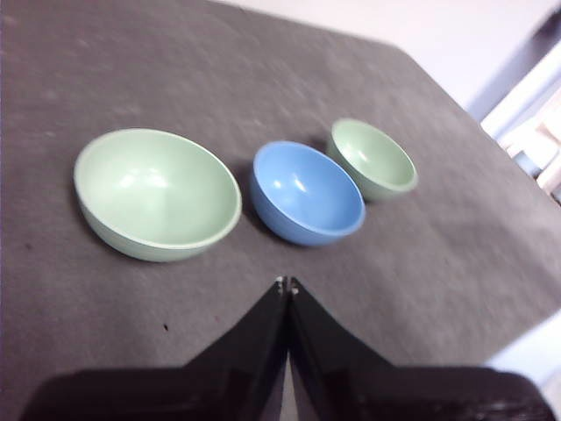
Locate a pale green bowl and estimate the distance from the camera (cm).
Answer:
[157,192], 40.1 cm

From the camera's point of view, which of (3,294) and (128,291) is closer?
(3,294)

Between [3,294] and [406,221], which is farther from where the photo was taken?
[406,221]

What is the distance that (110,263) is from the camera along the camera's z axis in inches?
13.27

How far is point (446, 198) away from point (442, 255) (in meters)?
0.157

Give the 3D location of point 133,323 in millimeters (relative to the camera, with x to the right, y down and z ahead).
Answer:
(-120, 88, 312)

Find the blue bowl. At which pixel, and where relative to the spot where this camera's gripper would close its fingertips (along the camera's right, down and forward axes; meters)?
[309,192], offset (0.029, -0.050, 0.368)

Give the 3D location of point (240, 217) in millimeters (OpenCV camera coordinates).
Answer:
(-52, 8, 442)

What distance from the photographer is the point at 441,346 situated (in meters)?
0.447

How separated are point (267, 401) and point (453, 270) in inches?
20.33

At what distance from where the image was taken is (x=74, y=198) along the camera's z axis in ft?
1.194

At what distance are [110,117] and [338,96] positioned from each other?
44.6cm

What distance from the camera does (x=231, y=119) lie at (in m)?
0.554

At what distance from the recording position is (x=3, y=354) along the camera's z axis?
0.856 feet

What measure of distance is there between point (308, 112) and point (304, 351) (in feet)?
2.006

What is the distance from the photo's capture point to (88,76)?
1.563 ft

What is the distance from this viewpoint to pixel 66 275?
1.027ft

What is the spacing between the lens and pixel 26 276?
29.9cm

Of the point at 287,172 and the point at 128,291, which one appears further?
the point at 287,172
